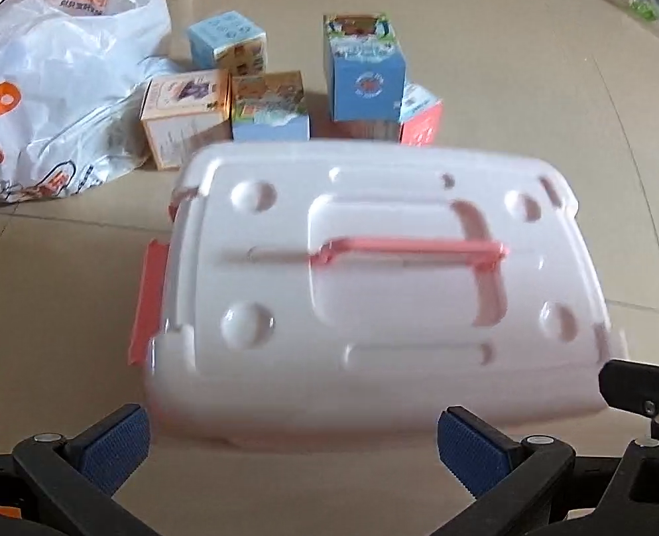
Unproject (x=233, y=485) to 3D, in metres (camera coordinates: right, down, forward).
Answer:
(-0.102, 0.233, 0.484)

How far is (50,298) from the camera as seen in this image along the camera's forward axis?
611 mm

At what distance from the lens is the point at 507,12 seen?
101.3 cm

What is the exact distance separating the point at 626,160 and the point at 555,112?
164 mm

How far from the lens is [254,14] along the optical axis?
1.002 meters

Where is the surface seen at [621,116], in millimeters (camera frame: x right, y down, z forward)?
(592, -313, 833)

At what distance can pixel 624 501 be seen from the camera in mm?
66

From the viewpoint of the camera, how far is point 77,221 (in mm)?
676

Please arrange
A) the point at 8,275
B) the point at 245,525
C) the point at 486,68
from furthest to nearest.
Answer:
the point at 486,68, the point at 8,275, the point at 245,525

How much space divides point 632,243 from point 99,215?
2.725 ft

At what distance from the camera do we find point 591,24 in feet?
3.326

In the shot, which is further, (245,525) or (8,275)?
(8,275)

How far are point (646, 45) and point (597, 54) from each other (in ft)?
0.729

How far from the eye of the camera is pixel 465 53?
0.917 meters

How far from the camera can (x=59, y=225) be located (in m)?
0.681

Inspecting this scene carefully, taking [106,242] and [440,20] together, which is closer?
[106,242]

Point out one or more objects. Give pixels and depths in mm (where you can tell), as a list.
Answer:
- floor (604, 139): 804 mm
- plastic bag (47, 87)
- lidded storage box (372, 286)

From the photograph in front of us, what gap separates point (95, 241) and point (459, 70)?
28.56 inches
